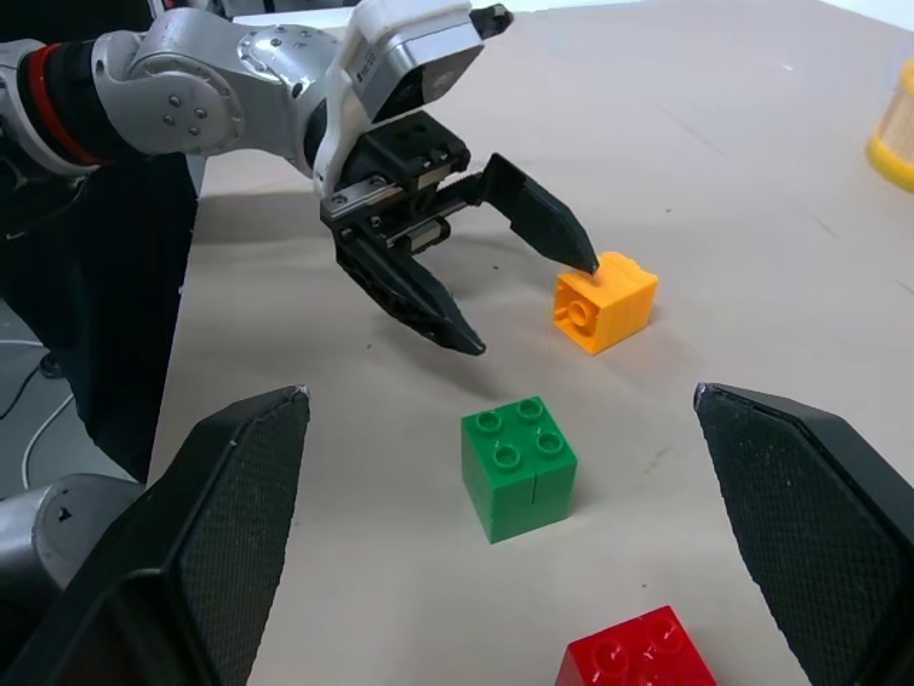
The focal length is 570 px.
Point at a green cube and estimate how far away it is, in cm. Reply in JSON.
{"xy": [519, 458], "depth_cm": 18.7}
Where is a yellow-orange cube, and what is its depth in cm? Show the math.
Pixel: (601, 307)
Opposite edges: (556, 325), (656, 275)
Size in pixels = √((656 - 556)² + (325 - 275)²) = 112 px
Physical size ≈ 5.3 cm
Distance = focal length × physical size / size in pixels = 570 × 5.3 / 112 = 27.0 cm
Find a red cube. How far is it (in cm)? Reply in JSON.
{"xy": [646, 650], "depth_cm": 14.6}
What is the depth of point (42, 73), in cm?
26.4
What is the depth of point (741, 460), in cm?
8.9
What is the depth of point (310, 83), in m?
0.25
